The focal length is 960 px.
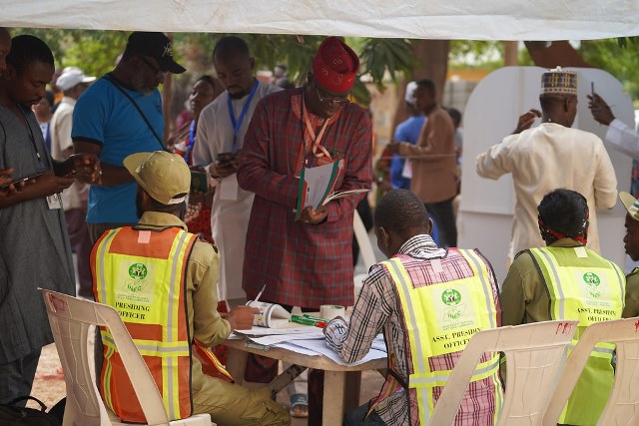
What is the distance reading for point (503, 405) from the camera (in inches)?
132

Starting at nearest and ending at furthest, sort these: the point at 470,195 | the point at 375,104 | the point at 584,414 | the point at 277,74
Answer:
1. the point at 584,414
2. the point at 470,195
3. the point at 277,74
4. the point at 375,104

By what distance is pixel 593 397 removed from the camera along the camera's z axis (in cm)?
381

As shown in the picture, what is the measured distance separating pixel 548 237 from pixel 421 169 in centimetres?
621

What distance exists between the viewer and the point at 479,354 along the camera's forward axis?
3.20 metres

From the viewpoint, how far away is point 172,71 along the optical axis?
17.3 feet

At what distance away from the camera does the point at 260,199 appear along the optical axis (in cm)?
510

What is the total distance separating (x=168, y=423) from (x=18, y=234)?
49.2 inches

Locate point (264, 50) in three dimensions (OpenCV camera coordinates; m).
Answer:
(-0.46, -1.35, 7.95)

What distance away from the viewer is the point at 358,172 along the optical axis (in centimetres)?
503

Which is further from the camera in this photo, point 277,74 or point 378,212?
point 277,74

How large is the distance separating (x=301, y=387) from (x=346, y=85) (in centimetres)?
200

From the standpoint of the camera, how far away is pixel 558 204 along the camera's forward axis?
3.96 m

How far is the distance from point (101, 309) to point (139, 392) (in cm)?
37

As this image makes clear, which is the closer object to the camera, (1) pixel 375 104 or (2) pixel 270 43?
(2) pixel 270 43

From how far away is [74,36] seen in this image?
35.6 ft

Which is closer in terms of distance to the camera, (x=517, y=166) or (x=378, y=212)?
(x=378, y=212)

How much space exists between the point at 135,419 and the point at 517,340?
147 centimetres

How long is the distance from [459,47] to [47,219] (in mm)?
19164

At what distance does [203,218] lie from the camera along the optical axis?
21.1 feet

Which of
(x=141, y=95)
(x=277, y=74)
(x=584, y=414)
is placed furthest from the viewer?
(x=277, y=74)

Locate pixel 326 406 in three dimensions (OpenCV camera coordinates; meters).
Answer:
(0.03, 0.76, 3.78)

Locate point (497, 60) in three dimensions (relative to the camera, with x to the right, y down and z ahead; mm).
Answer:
(5344, -4580, 28703)
